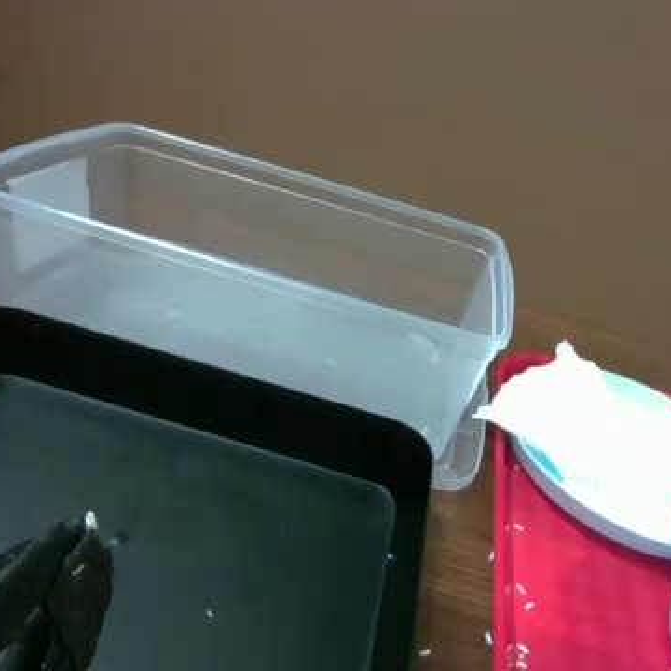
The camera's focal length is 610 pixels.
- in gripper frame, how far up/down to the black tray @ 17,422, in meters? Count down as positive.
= 0.108
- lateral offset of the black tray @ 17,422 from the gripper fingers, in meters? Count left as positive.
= 0.201
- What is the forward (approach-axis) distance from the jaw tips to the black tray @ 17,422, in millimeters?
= 194
